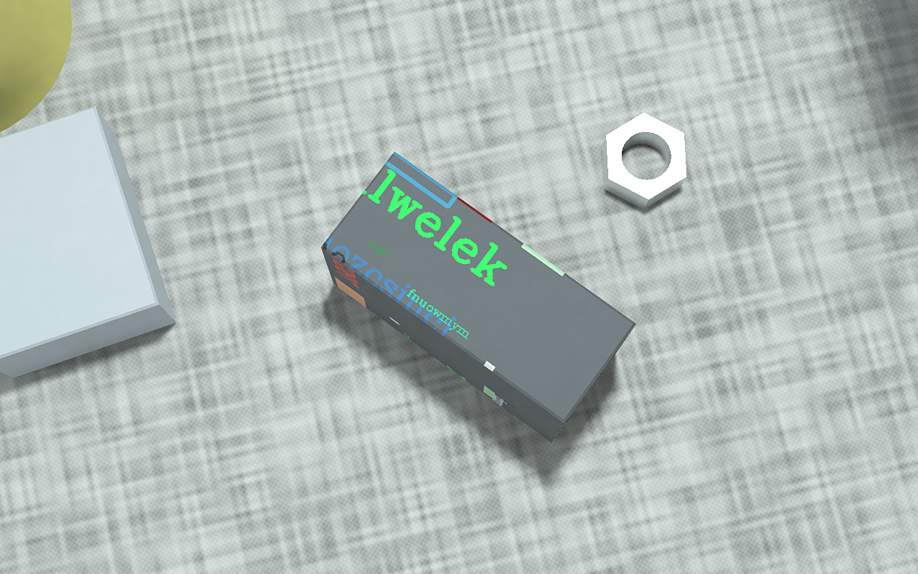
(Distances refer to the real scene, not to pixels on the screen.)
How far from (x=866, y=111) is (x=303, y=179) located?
19.2 cm

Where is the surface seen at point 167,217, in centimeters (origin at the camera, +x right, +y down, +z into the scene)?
(-9.7, -2.3, 53.3)

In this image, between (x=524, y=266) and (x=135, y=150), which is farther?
(x=135, y=150)

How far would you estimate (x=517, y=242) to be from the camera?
0.47 m

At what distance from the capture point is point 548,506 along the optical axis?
20.31 inches

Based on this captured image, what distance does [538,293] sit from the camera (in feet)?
1.54

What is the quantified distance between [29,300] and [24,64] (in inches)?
3.07

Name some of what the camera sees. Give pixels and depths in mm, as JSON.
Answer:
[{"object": "box", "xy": [474, 296], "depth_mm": 471}]

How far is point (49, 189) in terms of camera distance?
1.641 ft

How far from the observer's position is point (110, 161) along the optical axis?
0.50 meters

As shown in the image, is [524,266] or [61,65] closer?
[524,266]

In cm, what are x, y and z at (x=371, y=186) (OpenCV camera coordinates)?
(-2.6, -3.0, 47.7)

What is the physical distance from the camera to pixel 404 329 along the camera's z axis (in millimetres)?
512

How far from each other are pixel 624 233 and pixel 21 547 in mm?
221

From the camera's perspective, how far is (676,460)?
0.52 metres

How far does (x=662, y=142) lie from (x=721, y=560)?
0.452 ft

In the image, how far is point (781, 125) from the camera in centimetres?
54.1
